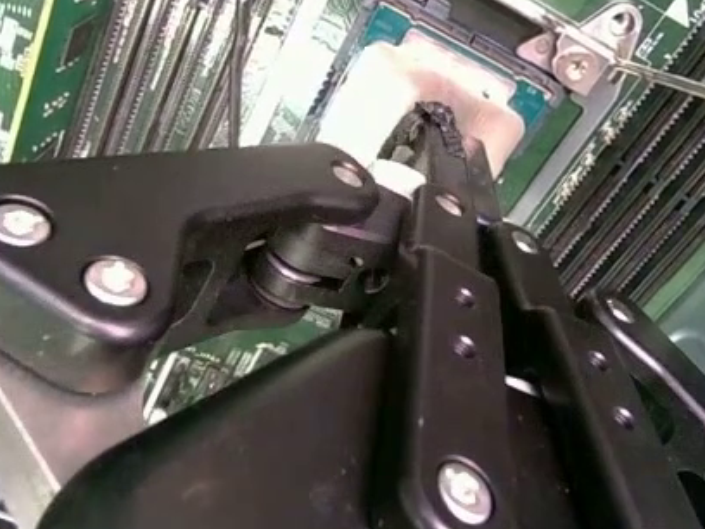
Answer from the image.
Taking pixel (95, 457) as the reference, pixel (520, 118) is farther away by 3.7 inches.
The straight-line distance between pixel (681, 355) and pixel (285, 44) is 4.2 inches.
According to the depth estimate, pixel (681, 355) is 4.7 inches from the camera.
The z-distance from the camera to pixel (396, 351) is 3.4 inches.
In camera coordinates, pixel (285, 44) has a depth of 6.2 inches.
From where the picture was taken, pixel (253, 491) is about 2.5 inches away.
